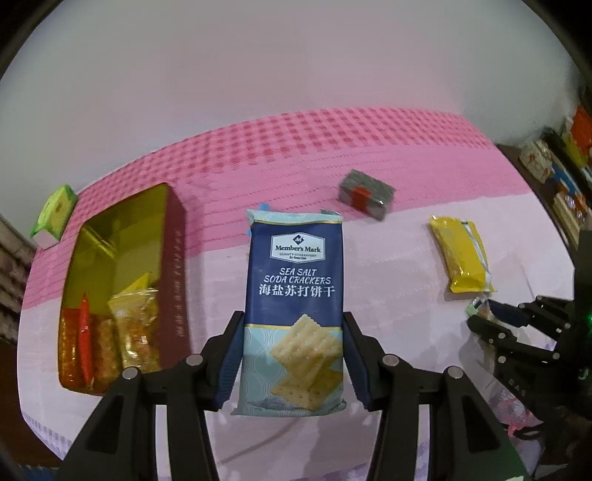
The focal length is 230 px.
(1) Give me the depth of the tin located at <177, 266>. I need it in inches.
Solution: 8.2
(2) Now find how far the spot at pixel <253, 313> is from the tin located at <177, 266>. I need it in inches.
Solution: 5.4
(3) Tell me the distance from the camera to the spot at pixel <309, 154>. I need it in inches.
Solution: 12.2
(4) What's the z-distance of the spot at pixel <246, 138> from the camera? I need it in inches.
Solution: 13.9
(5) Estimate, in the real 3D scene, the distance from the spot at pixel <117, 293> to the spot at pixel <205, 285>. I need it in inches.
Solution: 5.3
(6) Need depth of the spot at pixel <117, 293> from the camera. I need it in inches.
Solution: 8.7
